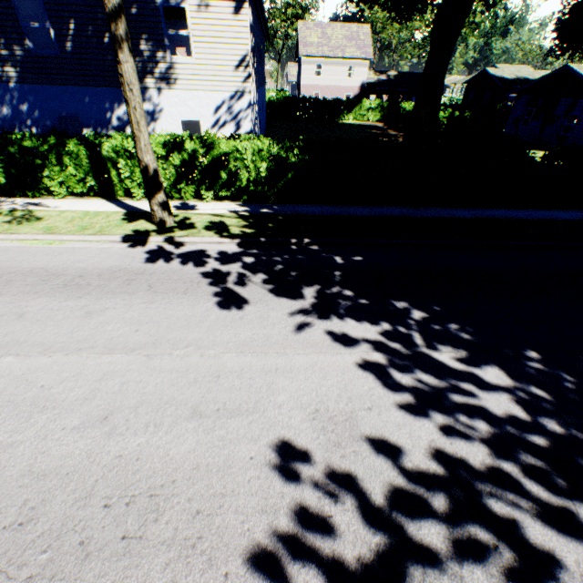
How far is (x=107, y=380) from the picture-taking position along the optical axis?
4.69 metres

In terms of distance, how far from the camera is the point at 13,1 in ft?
33.2

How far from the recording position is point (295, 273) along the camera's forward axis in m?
7.50

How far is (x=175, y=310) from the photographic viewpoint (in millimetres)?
6148

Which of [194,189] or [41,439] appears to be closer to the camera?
[41,439]

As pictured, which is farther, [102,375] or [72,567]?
[102,375]

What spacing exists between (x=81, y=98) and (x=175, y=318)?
12.0 m

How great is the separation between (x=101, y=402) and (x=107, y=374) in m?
0.52

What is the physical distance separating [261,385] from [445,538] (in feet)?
9.52

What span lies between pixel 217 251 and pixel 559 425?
7.91 m

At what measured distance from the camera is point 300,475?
12.0 feet

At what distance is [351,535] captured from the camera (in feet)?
10.5

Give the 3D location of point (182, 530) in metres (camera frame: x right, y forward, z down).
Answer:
(-1.19, 3.19, 2.61)

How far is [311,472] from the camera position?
12.2 feet

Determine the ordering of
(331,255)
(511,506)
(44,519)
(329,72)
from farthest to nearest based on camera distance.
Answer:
(329,72), (331,255), (511,506), (44,519)

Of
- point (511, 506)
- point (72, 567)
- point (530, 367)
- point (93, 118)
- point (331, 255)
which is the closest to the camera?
point (72, 567)

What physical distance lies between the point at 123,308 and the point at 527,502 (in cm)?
723

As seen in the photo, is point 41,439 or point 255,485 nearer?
point 255,485

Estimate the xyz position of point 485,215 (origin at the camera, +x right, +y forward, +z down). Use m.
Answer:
(7.44, 11.16, -2.91)

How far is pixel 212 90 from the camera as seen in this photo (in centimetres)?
1186

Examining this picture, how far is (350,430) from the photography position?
4164 mm

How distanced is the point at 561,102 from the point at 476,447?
34537mm

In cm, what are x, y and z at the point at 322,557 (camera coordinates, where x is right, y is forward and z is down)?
(33, 305, 278)
